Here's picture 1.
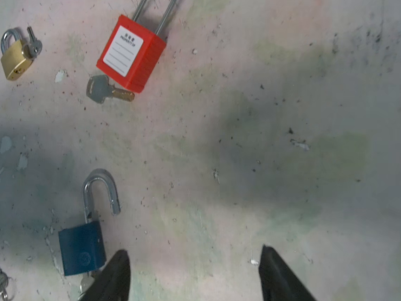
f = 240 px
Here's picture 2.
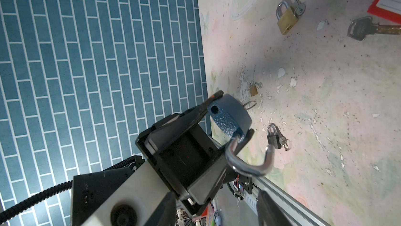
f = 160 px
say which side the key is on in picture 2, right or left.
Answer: right
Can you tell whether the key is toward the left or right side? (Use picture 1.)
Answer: left
